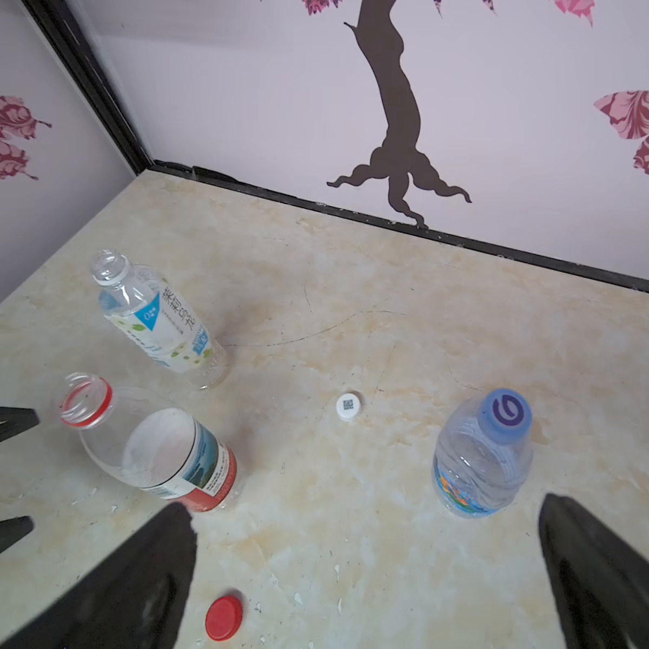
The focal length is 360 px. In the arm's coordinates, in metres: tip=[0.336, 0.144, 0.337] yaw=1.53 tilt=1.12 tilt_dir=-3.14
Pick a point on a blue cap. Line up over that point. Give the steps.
Blue cap: at (504, 415)
Spot straight below the gripper: (398, 586)
Offset right in the picture ≈ 0.075 m
Offset up in the picture ≈ 0.076 m
Picture right, in the arm's axes = (cos(yaw), sin(yaw)) = (cos(1.53), sin(1.53)) = (0.041, 0.999)
Picture up, in the arm's axes = (-sin(yaw), cos(yaw)) = (-0.999, 0.041)
Move = offset right · picture right + offset up · picture up = 0.075 · (0.041, 0.999) + 0.076 · (-0.999, 0.041) = (-0.073, 0.078) m
Goal = tip + move = (0.336, 0.144) + (-0.073, 0.078) = (0.263, 0.222) m
Length of the move = √((-0.073)² + 0.078²) = 0.107 m
Lined up to begin with (within 0.02 m)? 0.107 ≥ 0.02, so no
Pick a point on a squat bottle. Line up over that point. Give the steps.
Squat bottle: at (463, 494)
Spot straight below the gripper: (398, 586)
Offset right in the picture ≈ 0.060 m
Offset up in the picture ≈ 0.058 m
Picture right, in the arm's axes = (cos(yaw), sin(yaw)) = (cos(1.53), sin(1.53)) = (0.041, 0.999)
Picture up, in the arm's axes = (-sin(yaw), cos(yaw)) = (-0.999, 0.041)
Move = offset right · picture right + offset up · picture up = 0.060 · (0.041, 0.999) + 0.058 · (-0.999, 0.041) = (-0.055, 0.062) m
Goal = tip + move = (0.336, 0.144) + (-0.055, 0.062) = (0.281, 0.206) m
Length of the move = √((-0.055)² + 0.062²) = 0.083 m
Lined up to begin with (within 0.02 m)? 0.083 ≥ 0.02, so no
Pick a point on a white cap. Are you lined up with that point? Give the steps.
White cap: at (347, 405)
Spot straight below the gripper: (398, 586)
Offset right in the picture ≈ -0.054 m
Offset up in the picture ≈ 0.167 m
Picture right, in the arm's axes = (cos(yaw), sin(yaw)) = (cos(1.53), sin(1.53)) = (0.041, 0.999)
Picture up, in the arm's axes = (-sin(yaw), cos(yaw)) = (-0.999, 0.041)
Move = offset right · picture right + offset up · picture up = -0.054 · (0.041, 0.999) + 0.167 · (-0.999, 0.041) = (-0.169, -0.047) m
Goal = tip + move = (0.336, 0.144) + (-0.169, -0.047) = (0.167, 0.097) m
Length of the move = √((-0.169)² + (-0.047)²) = 0.175 m
Lined up (within 0.02 m)? 0.175 ≥ 0.02, so no
